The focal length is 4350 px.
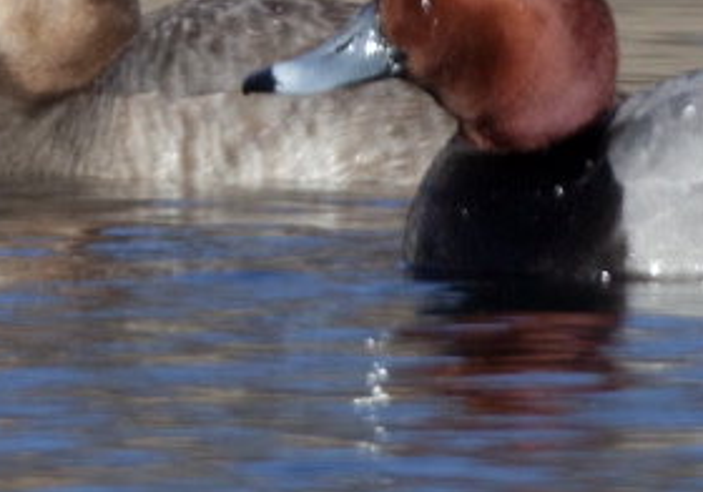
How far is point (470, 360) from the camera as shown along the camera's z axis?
9759mm

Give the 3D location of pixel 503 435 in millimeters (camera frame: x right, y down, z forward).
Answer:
(312, 389, 8950)

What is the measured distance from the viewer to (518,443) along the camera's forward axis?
29.1ft

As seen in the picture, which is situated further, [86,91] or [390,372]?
[86,91]

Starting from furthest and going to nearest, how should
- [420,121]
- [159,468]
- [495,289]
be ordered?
[420,121]
[495,289]
[159,468]

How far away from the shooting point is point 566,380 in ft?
31.2

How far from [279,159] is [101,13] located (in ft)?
3.58

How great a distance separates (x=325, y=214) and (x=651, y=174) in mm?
1875

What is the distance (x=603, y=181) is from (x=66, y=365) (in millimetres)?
1532

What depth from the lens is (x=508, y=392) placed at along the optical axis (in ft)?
30.8

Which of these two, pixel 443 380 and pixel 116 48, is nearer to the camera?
pixel 443 380

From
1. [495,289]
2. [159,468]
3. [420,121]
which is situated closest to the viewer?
[159,468]

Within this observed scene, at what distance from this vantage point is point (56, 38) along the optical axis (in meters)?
13.7

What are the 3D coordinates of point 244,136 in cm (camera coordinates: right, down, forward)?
(-32, -33, 1298)

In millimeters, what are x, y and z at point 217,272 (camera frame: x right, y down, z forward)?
(-342, 67, 11089)

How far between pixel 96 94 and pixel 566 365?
3949 millimetres

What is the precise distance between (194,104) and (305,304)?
2.64 metres

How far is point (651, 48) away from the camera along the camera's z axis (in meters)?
14.8

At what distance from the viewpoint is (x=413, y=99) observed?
13.1m

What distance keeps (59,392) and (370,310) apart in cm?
119

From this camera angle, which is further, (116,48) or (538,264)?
(116,48)

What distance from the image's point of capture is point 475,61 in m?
10.9

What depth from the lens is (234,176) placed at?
42.5 ft
